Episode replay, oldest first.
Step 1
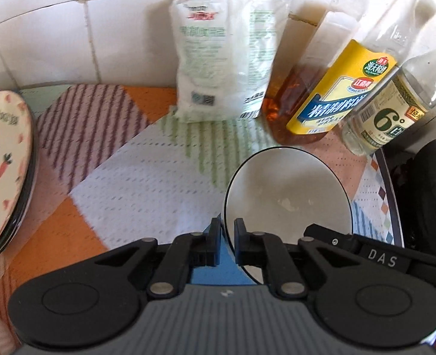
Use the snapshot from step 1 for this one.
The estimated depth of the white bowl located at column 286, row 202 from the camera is 0.187 m.
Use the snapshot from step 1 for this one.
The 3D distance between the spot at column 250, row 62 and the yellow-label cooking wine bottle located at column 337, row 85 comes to 0.080 m.
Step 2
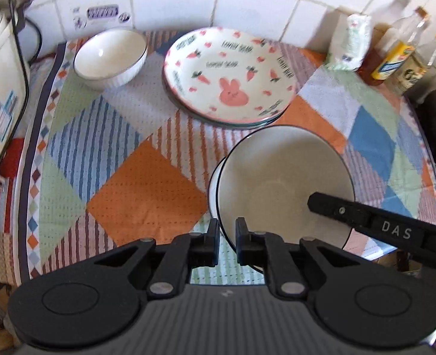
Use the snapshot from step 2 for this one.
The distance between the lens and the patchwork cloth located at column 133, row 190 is 0.273 m.
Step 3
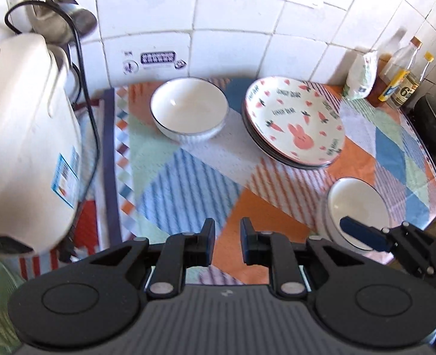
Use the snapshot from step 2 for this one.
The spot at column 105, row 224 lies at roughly 0.254 m from the camera.
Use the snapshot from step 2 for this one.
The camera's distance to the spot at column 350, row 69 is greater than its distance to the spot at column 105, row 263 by 0.326 m.
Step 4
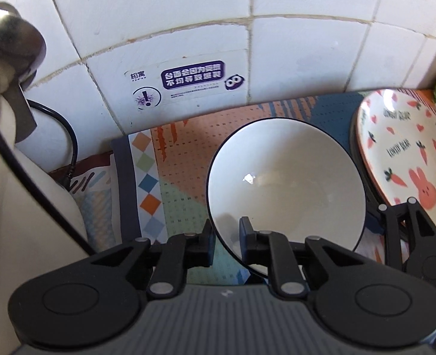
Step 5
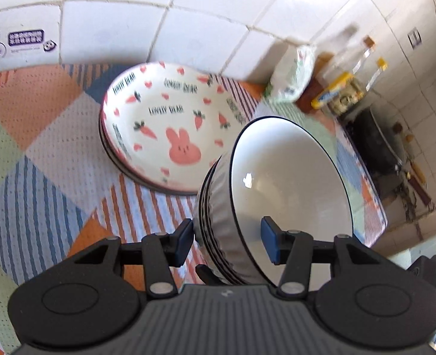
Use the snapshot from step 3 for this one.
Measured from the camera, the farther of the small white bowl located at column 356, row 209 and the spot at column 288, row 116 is the spot at column 288, row 116.
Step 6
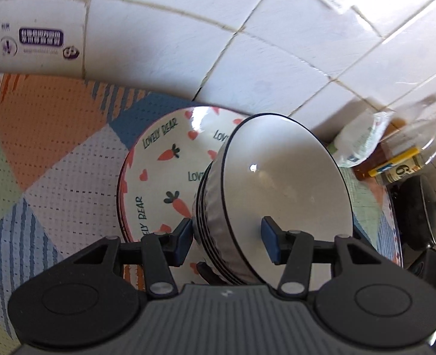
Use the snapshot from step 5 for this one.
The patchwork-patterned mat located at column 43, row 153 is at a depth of 0.210 m.
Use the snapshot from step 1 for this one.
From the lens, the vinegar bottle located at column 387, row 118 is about 0.210 m away.
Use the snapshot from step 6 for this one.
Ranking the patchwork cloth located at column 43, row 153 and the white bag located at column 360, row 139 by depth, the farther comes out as the white bag.
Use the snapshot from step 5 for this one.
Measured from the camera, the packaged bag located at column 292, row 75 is 0.402 m away.
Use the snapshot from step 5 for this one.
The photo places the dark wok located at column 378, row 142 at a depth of 0.563 m.
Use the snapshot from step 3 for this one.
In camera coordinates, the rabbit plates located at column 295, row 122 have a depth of 0.390 m.
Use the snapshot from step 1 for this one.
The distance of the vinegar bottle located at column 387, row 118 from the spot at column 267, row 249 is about 0.247 m.
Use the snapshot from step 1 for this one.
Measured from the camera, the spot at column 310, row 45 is 0.177 m away.
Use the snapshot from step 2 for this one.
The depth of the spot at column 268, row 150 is 0.179 m.
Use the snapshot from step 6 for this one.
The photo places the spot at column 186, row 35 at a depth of 0.190 m.
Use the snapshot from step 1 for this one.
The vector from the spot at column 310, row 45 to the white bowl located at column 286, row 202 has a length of 0.152 m.
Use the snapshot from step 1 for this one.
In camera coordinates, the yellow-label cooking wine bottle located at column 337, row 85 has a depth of 0.160 m.
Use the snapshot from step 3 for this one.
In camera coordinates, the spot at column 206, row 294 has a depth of 0.059 m.
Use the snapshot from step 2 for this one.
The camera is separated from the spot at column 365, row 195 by 0.323 m.
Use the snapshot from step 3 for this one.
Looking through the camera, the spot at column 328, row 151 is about 0.360 m away.
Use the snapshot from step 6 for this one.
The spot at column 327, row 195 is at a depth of 0.156 m.
